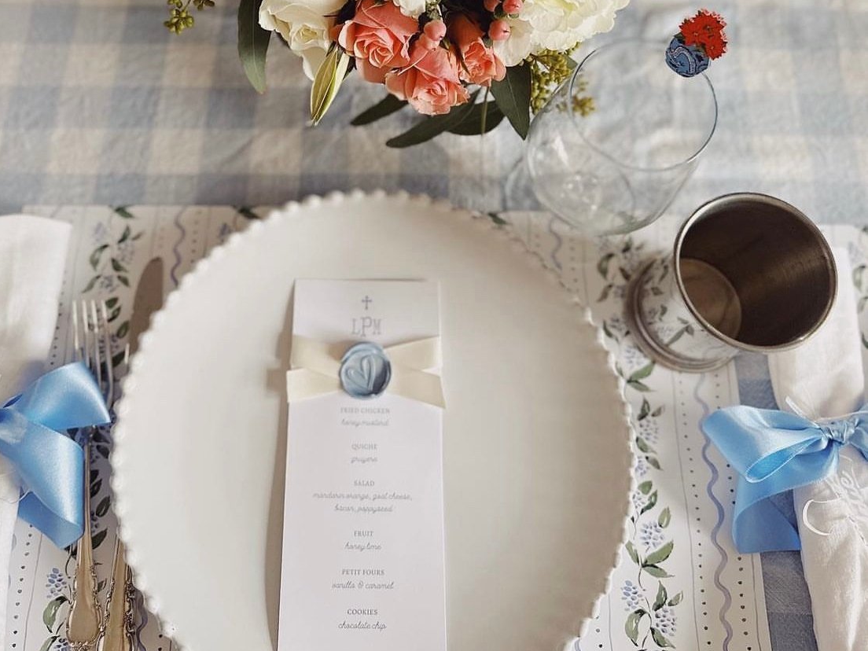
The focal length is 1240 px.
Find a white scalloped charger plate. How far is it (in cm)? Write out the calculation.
Pixel: (492, 464)
Edge pixels: (117, 428), (626, 500)
Size in the image = sqrt((626 - 117)^2 + (500 - 428)^2) = 514 px
True size ≈ 29.4 cm
Distance from the camera = focal length * true size / size in the image = 1240 * 29.4 / 514 = 70.9 cm
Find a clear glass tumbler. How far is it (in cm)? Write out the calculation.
Pixel: (619, 138)
Edge pixels: (555, 213), (674, 72)
Size in the image = sqrt((674 - 555)^2 + (213 - 72)^2) = 185 px
True size ≈ 11.9 cm
Distance from the camera = focal length * true size / size in the image = 1240 * 11.9 / 185 = 79.8 cm
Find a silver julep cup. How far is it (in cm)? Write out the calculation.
Pixel: (733, 285)
Edge pixels: (633, 333), (825, 238)
Size in the image = sqrt((825 - 633)^2 + (333 - 238)^2) = 214 px
True size ≈ 12.6 cm
Distance from the camera = focal length * true size / size in the image = 1240 * 12.6 / 214 = 73.0 cm
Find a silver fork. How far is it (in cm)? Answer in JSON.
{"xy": [86, 572], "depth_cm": 70.4}
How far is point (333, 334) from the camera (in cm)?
73.9
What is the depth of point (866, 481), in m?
0.706
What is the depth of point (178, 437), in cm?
71.2
